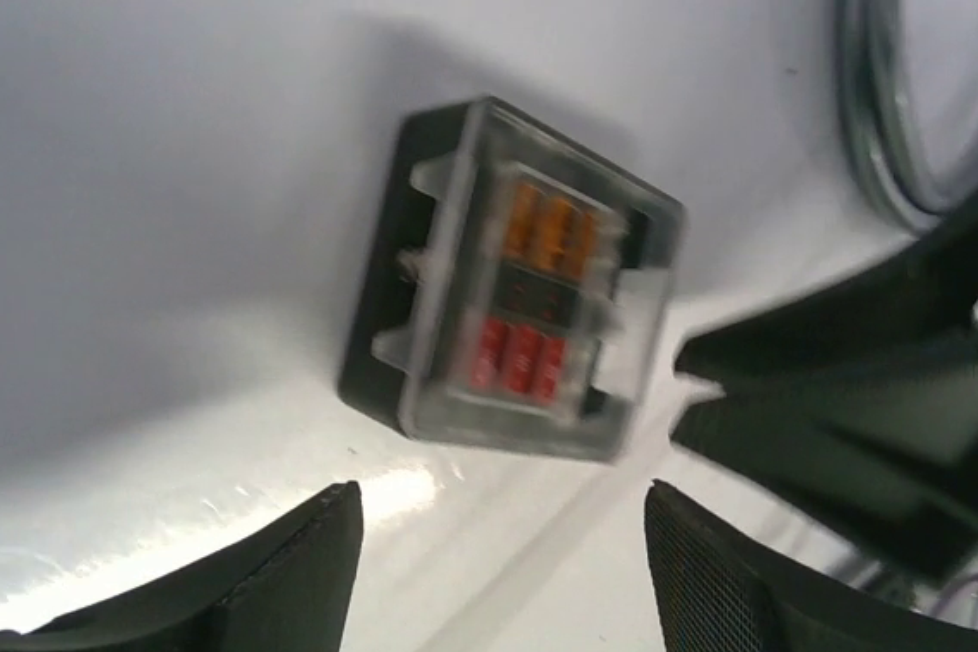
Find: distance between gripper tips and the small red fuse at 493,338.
~4.5 cm

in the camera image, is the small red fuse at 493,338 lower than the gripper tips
no

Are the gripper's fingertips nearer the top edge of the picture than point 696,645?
yes

